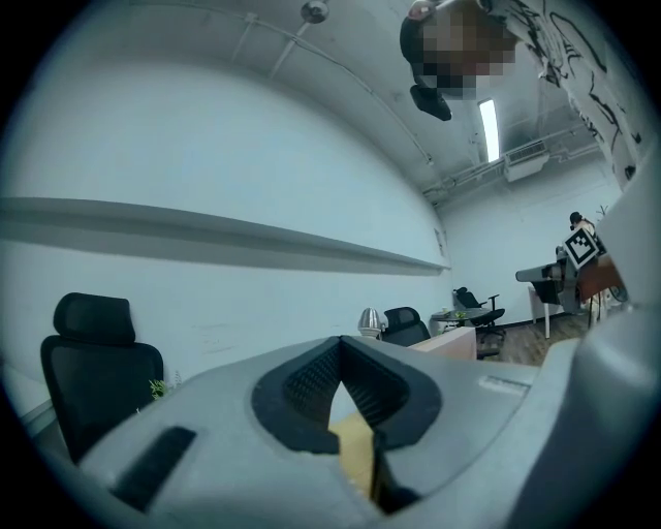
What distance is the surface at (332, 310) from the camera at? ~36 in
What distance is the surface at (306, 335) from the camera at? ~30 in
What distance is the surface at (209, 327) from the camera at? ~20 in
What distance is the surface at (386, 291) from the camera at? ~53 in
